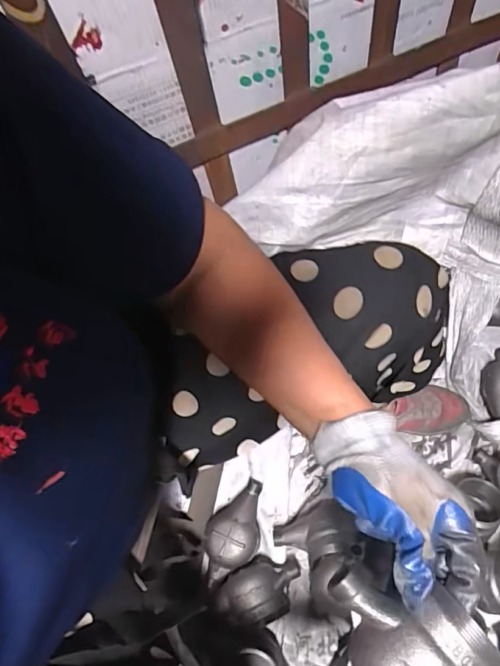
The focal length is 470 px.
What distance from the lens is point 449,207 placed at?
73.1 centimetres

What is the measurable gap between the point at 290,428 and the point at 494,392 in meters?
0.347

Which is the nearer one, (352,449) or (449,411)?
(352,449)

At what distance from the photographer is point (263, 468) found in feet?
2.495

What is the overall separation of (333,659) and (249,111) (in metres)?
0.781

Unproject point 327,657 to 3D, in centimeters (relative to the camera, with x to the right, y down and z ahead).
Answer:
(11.9, 48.9, 63.2)

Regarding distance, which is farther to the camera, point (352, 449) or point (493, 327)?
point (493, 327)

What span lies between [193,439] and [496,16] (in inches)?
29.91

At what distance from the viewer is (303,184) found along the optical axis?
0.609m

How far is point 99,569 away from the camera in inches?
14.45

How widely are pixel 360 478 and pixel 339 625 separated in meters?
0.508

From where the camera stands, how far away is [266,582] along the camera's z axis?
63.4 cm

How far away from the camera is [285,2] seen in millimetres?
603

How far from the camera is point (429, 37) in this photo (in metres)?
0.721

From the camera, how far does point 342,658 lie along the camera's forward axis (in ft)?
1.951

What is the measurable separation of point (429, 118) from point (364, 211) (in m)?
0.146

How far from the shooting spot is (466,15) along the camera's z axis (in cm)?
70.9

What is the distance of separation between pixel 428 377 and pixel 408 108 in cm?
32.6

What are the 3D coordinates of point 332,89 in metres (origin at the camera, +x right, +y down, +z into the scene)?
(0.126, -0.332, 0.702)

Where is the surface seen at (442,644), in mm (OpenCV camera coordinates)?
(120, 195, 255)
